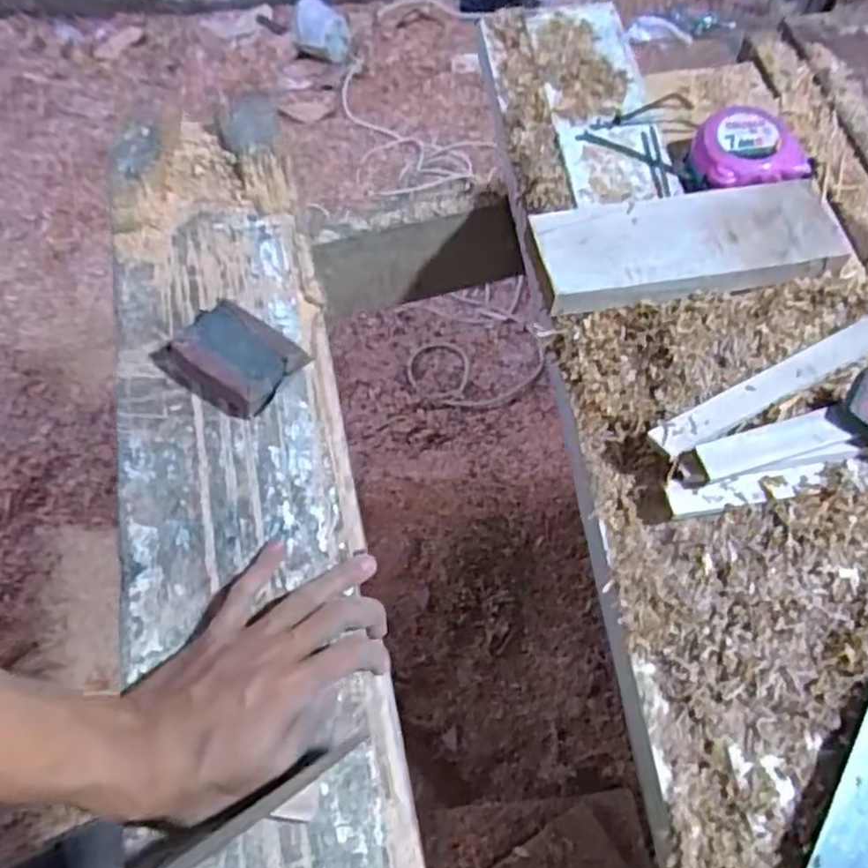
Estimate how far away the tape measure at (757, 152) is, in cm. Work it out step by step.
Endpoints: (689, 164), (804, 149)
Physical size ≈ 9.4 cm
Size in pixels = √((804 − 689)² + (164 − 149)²) = 116 px
Focal length ≈ 700 px
Depth = focal length × physical size ÷ size in pixels = 700 × 9.4 ÷ 116 = 56.7 cm
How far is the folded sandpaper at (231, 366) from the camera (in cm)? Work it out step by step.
Endpoints: (187, 326), (275, 394)
Physical size ≈ 7.3 cm
Size in pixels = √((275 − 187)² + (394 − 326)²) = 111 px
Depth = focal length × physical size ÷ size in pixels = 700 × 7.3 ÷ 111 = 46.0 cm
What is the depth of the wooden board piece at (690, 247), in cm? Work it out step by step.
Endpoints: (541, 266), (840, 225)
Physical size ≈ 22.3 cm
Size in pixels = √((840 − 541)² + (266 − 225)²) = 302 px
Depth = focal length × physical size ÷ size in pixels = 700 × 22.3 ÷ 302 = 51.7 cm
